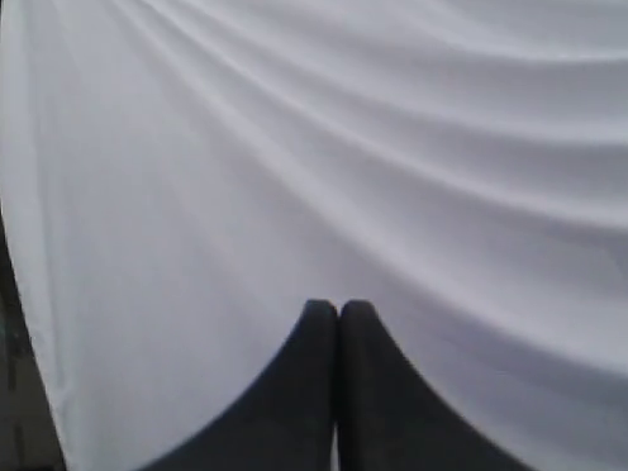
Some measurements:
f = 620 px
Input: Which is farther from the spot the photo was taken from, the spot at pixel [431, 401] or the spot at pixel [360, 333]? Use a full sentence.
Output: In this photo, of the spot at pixel [431, 401] and the spot at pixel [360, 333], the more distant one is the spot at pixel [360, 333].
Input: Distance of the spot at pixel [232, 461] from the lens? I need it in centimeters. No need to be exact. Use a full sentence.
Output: The depth of the spot at pixel [232, 461] is 7 cm.
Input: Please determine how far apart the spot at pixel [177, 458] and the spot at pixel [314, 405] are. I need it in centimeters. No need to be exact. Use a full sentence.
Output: The real-world distance between the spot at pixel [177, 458] and the spot at pixel [314, 405] is approximately 2 cm.
